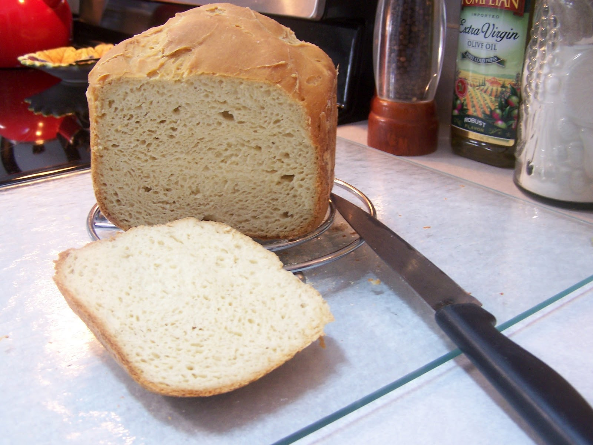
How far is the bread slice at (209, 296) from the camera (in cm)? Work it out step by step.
Endpoints: (69, 307), (329, 307)
True size ≈ 11.2 cm
Size in the image = 329 - 69 = 260 px
Focal length ≈ 700 px
Distance = focal length * true size / size in the image = 700 * 11.2 / 260 = 30.2 cm
